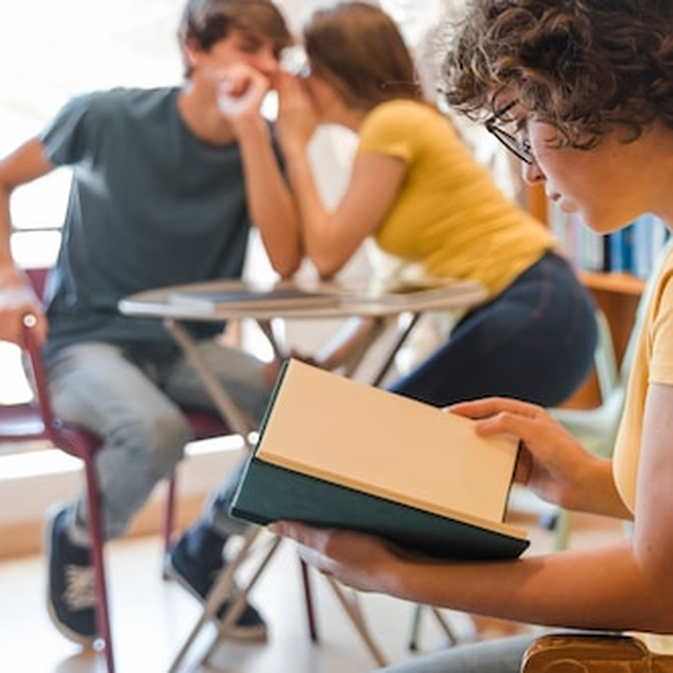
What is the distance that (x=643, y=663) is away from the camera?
1262 mm

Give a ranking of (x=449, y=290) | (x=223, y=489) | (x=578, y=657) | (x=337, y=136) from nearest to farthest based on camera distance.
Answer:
(x=578, y=657)
(x=449, y=290)
(x=223, y=489)
(x=337, y=136)

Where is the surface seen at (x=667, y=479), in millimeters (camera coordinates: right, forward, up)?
(240, 1226, -104)

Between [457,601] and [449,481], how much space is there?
10 cm

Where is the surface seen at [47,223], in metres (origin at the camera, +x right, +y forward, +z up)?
(-0.75, 4.44, 0.29)

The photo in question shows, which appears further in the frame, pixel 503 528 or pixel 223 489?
pixel 223 489

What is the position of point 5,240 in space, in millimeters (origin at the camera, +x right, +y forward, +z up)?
(-671, 3495, 196)

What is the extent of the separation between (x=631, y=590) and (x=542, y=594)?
0.24 ft

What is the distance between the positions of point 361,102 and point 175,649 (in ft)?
3.88

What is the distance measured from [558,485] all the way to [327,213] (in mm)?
1732

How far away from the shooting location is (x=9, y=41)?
4.35 metres

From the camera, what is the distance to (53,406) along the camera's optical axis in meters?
3.32

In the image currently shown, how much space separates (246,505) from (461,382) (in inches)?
72.6

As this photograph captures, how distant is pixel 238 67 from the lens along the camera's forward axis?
3267mm

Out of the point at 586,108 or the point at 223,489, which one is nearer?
the point at 586,108

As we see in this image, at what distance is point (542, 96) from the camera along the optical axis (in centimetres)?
134

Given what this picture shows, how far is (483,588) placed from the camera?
1.32 meters

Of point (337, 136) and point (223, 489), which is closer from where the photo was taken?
point (223, 489)

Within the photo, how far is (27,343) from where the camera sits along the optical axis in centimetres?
323

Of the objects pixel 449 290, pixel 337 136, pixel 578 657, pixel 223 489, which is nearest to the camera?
pixel 578 657

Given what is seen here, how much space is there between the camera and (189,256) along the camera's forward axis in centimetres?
353

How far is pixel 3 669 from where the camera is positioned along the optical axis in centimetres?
341

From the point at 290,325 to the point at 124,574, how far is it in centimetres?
88
